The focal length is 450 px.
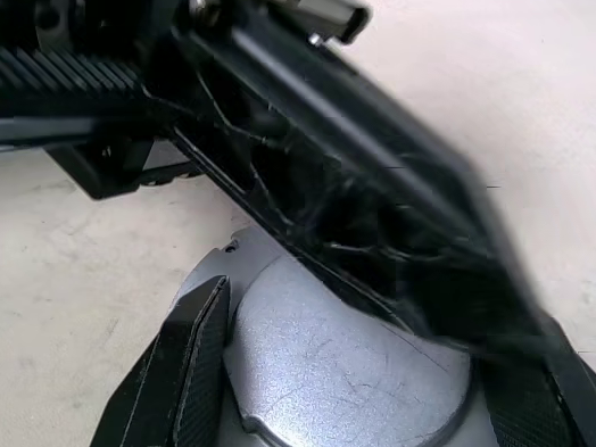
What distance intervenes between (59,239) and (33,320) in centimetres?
2.9

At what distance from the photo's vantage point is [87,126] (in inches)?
2.83

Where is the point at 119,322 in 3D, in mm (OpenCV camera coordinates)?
(-49, 27, 123)

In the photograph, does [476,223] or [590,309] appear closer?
[476,223]

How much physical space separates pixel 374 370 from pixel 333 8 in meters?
0.07

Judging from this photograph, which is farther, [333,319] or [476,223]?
[333,319]

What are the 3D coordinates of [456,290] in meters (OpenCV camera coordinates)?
(0.026, 0.011, 0.074)

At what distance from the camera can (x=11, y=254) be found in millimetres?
140

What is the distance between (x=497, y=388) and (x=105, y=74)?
9.0cm

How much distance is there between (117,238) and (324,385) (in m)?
0.09

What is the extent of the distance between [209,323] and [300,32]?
0.05 m

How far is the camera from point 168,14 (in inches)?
2.79

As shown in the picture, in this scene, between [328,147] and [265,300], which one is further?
[265,300]

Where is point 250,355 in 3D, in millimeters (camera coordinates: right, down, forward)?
(-10, 27, 92)

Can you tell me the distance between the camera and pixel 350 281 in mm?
83

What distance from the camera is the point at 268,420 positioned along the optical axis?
0.277 feet

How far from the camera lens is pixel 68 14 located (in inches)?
3.14

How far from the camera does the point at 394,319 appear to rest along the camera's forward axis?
84 mm

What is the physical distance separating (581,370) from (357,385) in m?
0.04

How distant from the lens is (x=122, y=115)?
0.248 feet

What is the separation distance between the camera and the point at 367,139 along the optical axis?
64mm
